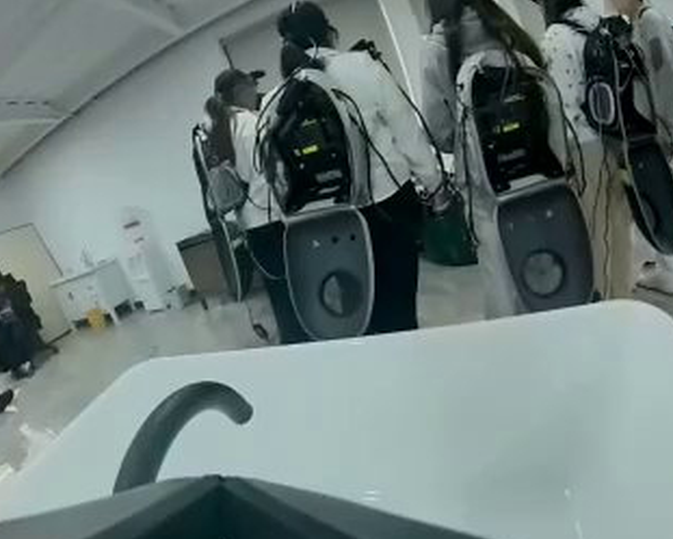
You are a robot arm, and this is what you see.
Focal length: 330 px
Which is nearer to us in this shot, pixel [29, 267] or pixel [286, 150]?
Pixel [286, 150]
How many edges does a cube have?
Twelve edges
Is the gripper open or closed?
It can't be told, because no gripper jaws are clearly visible in the photo.
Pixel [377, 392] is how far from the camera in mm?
630 mm
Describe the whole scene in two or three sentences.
A glossy white surface with a dark, curved, spout-like piece fills the foreground. Beyond it, several people stand in a bright room with white walls, wearing bulky backpack-like equipment with cables and hanging grey panels. Further back on the left are a white table and other furniture along the wall.
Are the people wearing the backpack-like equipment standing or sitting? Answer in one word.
Standing
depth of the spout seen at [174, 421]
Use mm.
174 mm
